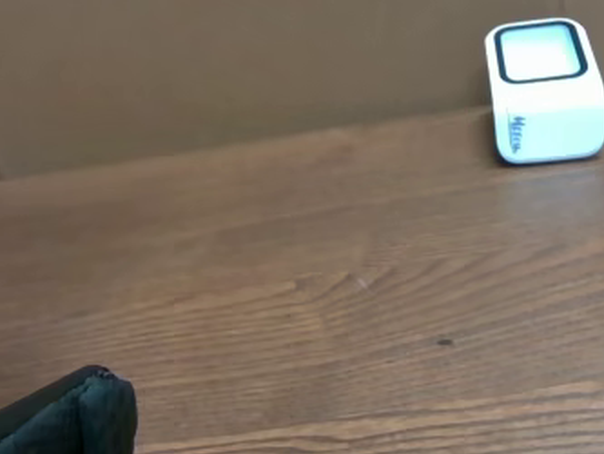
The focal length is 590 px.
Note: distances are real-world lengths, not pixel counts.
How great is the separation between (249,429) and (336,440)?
0.159 ft

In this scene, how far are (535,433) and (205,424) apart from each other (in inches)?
6.75

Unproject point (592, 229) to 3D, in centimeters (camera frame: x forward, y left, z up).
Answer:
(37.9, -19.9, -0.3)

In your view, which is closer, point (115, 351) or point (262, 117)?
point (115, 351)

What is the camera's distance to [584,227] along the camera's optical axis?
1.257 feet

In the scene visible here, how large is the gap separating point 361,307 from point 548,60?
26.6cm

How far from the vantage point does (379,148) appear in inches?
21.99

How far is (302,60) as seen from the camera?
0.613 meters

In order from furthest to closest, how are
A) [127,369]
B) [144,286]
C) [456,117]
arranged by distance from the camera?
1. [456,117]
2. [144,286]
3. [127,369]

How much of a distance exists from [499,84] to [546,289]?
0.194m

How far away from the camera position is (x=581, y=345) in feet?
0.988

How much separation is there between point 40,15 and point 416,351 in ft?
1.741

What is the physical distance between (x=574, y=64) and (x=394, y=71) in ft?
0.654

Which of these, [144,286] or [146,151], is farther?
[146,151]

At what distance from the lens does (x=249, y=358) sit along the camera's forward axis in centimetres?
36.4

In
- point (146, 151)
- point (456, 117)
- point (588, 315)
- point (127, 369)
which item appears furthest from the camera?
point (146, 151)

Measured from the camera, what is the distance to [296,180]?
0.543 metres

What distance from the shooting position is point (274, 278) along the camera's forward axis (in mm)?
425

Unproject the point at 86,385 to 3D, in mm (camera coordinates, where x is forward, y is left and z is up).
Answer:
(95, 31, -23)

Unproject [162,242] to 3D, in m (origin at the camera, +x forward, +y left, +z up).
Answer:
(0.508, 0.110, -0.012)

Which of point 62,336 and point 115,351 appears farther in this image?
point 62,336

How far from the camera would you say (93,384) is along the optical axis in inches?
3.83

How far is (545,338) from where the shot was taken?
0.313 meters
